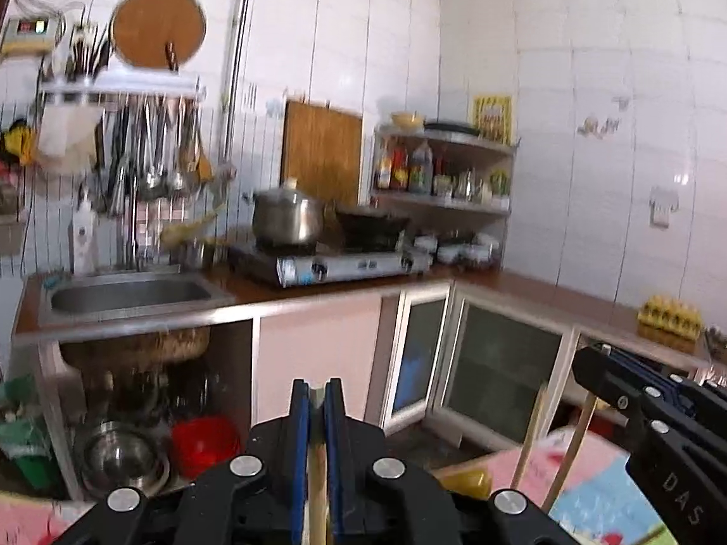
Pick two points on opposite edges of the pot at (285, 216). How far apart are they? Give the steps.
Actual size ≈ 22.7 cm
Opposite edges: (253, 212), (323, 212)
Size in the image = 323 - 253 = 70 px
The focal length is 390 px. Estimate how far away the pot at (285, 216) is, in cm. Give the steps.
Distance from the camera = focal length × actual size / size in the image = 390 × 22.7 / 70 = 126.5 cm
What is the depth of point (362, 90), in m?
1.73
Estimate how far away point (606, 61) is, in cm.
123.5
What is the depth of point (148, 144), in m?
1.16
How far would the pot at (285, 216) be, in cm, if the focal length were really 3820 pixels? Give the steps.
Distance from the camera = focal length × actual size / size in the image = 3820 × 22.7 / 70 = 1238.8 cm
